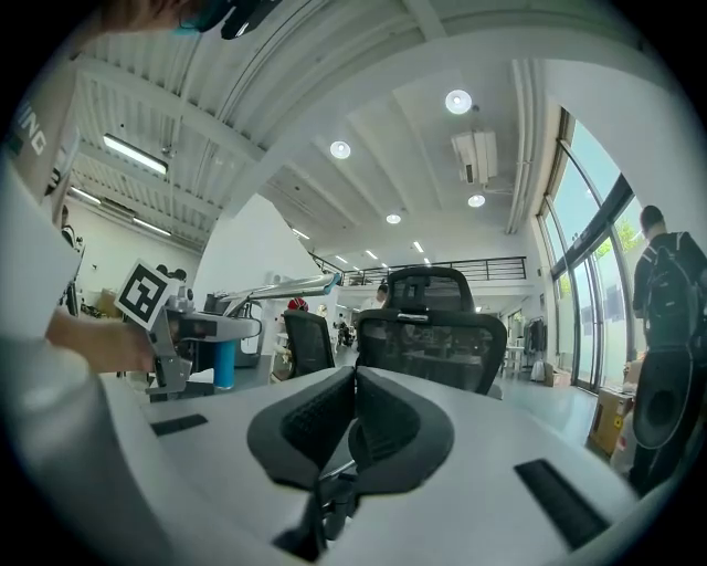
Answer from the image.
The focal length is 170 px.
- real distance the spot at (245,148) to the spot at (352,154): 3.73 meters
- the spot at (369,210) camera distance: 6.07 meters
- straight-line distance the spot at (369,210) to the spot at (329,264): 2.74 meters
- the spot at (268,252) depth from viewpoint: 3.58 meters
